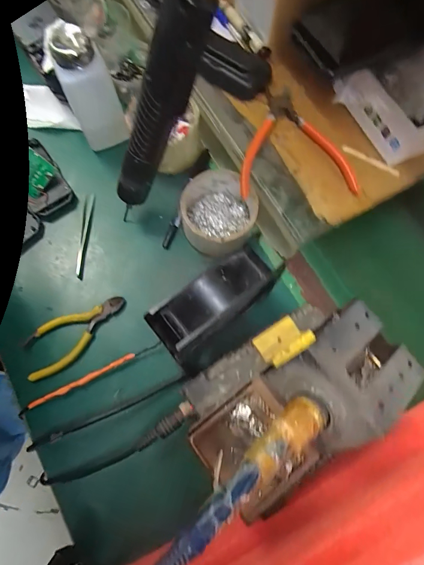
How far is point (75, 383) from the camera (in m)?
0.355
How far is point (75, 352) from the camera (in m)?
0.376
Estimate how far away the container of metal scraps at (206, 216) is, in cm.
39.5
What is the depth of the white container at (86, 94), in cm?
39.4
